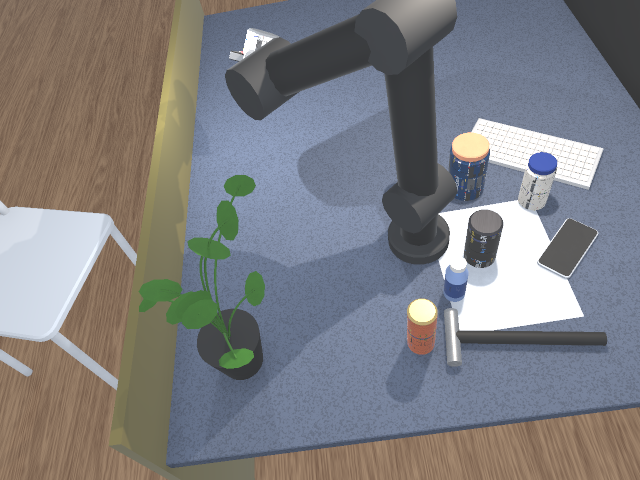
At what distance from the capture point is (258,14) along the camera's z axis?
1.80 meters

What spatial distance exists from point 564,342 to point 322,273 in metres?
0.50

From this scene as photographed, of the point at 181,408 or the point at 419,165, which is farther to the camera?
the point at 181,408

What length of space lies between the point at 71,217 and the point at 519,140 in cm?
135.8

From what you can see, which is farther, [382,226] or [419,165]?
[382,226]

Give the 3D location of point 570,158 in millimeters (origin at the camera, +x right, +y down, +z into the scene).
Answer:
(586, -191, 1213)

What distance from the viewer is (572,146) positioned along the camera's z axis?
1.24m

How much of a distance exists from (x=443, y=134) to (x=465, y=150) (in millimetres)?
252

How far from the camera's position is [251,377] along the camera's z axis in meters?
1.02

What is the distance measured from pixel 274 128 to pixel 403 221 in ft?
1.89

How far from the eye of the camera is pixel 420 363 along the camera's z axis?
991 millimetres

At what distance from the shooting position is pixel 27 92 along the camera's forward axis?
2.95 meters

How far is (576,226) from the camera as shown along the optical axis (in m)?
1.11

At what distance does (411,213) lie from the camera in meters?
0.99

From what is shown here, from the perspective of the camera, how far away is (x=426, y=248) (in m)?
1.10

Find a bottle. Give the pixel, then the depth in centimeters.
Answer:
[456, 279], 99.1 centimeters

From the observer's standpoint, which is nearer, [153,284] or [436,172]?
[153,284]

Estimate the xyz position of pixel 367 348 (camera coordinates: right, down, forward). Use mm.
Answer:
(94, 215, 1024)
